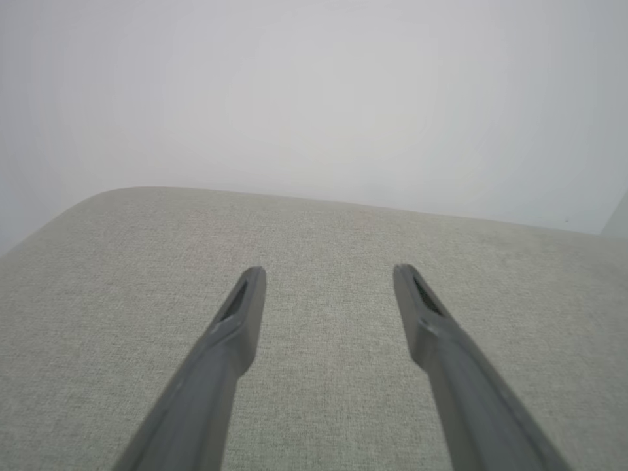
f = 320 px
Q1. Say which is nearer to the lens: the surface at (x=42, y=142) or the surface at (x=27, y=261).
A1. It's the surface at (x=27, y=261).

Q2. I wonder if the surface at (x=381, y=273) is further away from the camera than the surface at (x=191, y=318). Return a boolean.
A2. true

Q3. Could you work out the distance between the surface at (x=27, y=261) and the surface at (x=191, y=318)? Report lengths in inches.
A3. Best guess: 8.1 inches.

